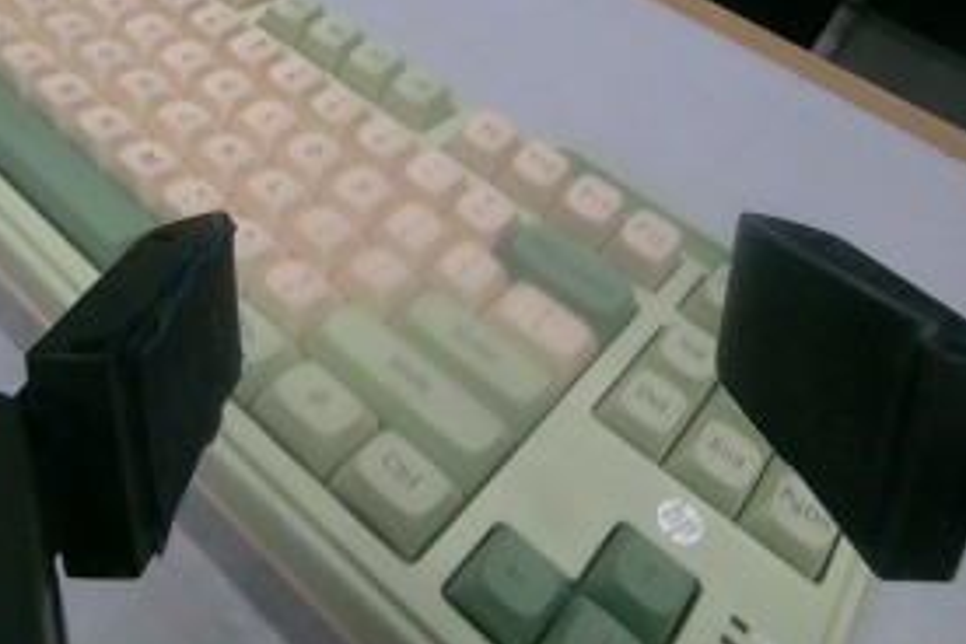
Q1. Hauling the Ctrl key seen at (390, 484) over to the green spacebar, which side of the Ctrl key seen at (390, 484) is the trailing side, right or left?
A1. right

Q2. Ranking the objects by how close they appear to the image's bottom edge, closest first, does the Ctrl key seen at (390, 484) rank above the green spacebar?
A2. yes

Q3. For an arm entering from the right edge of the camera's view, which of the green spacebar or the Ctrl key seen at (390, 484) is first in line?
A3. the Ctrl key

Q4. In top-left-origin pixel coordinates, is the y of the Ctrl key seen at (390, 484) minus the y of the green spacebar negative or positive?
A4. positive

